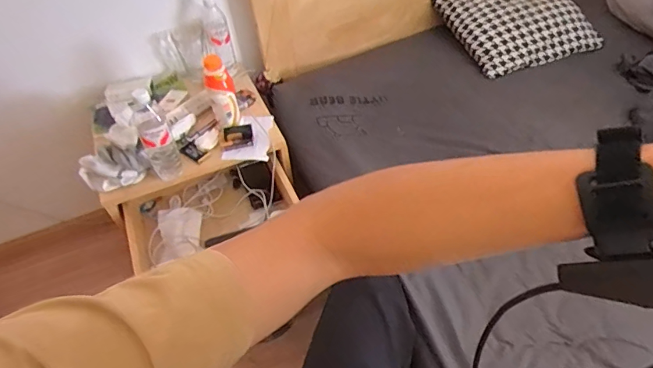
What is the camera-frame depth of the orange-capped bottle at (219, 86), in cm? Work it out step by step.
Opposite edges: (208, 53), (233, 125)
Real span parallel to the image plane ~ 18.7 cm
Apparent span = sqrt((233 - 208)**2 + (125 - 53)**2) = 76 px
Focal length ~ 450 px
Distance from the camera = focal length * real span / apparent span = 450 * 18.7 / 76 = 110.7 cm
